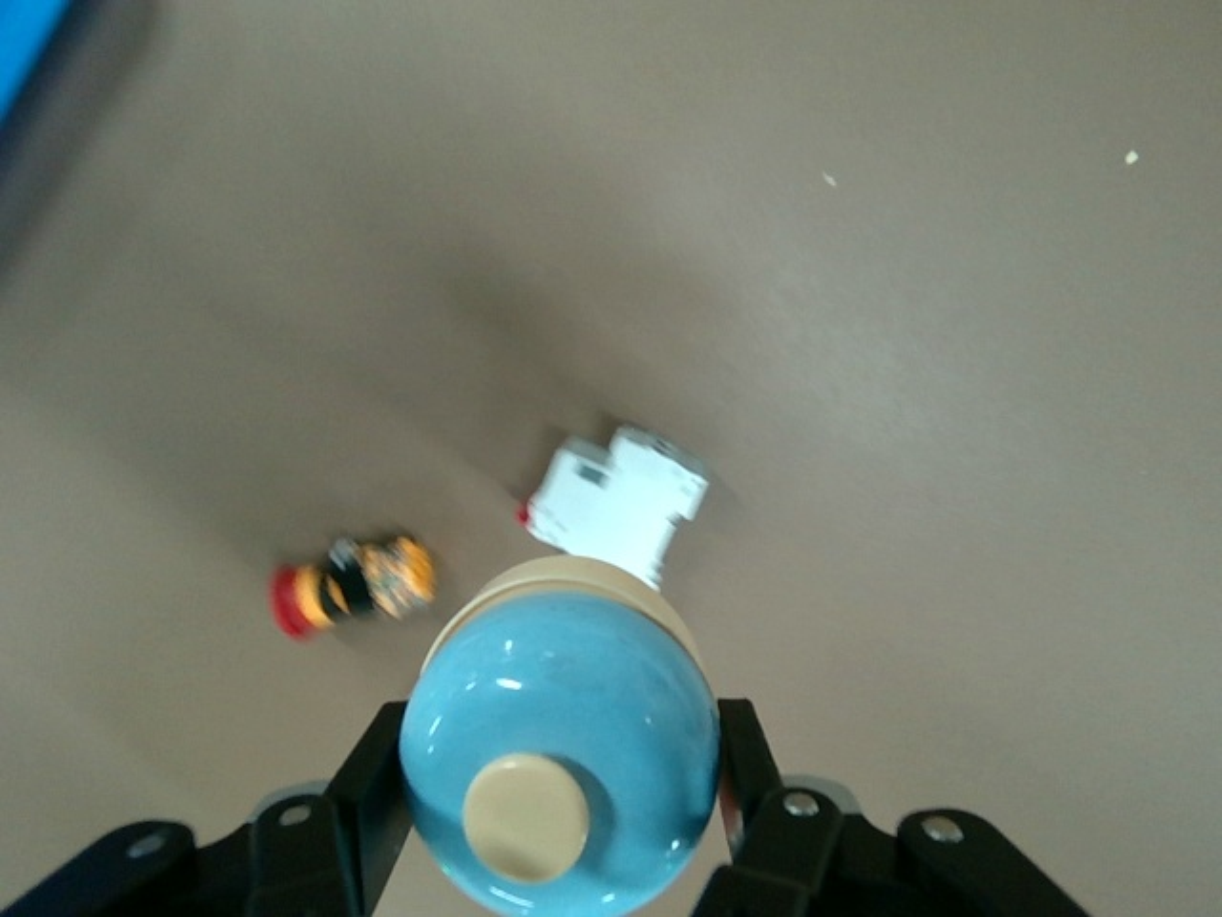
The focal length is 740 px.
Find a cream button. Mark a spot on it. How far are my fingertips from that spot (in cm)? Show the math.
Where the fingertips would meet: at (566, 730), depth ≈ 16.4 cm
Cream button: at (524, 807), depth ≈ 11.3 cm
Forward = object depth - fingertip depth = 11.3 - 16.4 = -5.1 cm
Right of the fingertips ≈ -0.3 cm
Down from the fingertips ≈ -0.7 cm
Distance = √(forward² + right² + down²) = √((-5.1)² + (-0.3)² + (-0.7)²) = 5.2 cm
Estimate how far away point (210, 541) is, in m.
0.407
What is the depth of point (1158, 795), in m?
0.382
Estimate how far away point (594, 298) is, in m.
0.356
